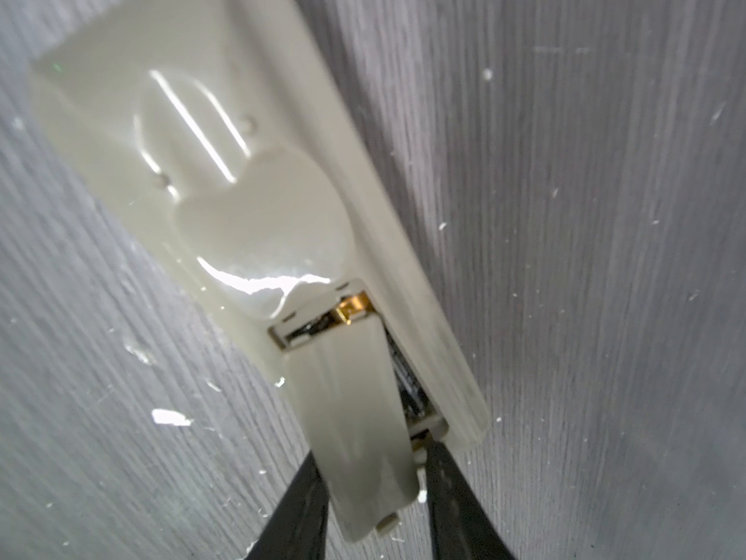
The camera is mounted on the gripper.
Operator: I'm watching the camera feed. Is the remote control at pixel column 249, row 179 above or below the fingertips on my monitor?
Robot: Above.
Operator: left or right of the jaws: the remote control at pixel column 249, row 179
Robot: Left.
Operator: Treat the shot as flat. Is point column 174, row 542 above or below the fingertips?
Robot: Below.
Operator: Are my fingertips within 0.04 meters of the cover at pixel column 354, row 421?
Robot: Yes.
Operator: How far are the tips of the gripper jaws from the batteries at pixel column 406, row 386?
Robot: 2.5 centimeters.
